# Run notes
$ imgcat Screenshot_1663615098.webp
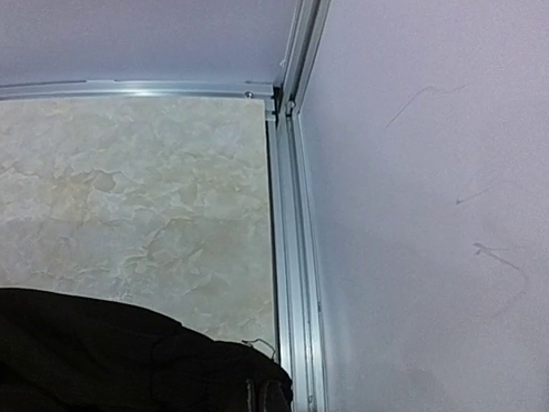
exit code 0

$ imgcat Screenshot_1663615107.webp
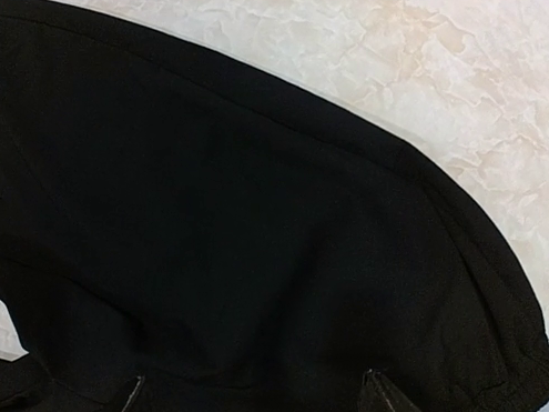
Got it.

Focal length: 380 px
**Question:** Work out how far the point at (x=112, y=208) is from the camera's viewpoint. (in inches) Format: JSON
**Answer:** {"estimate_in": 10}

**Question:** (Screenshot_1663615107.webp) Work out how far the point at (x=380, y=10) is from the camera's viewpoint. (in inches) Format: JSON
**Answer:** {"estimate_in": 10}

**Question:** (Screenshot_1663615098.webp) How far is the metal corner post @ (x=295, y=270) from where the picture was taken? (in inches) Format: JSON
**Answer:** {"estimate_in": 16}

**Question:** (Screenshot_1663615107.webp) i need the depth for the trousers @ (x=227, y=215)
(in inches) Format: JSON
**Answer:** {"estimate_in": 10}

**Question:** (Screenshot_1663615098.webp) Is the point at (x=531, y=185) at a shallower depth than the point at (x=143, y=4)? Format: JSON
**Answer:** {"estimate": true}

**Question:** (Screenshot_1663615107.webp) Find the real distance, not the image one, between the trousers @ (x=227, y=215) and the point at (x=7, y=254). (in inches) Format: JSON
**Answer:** {"estimate_in": 8}

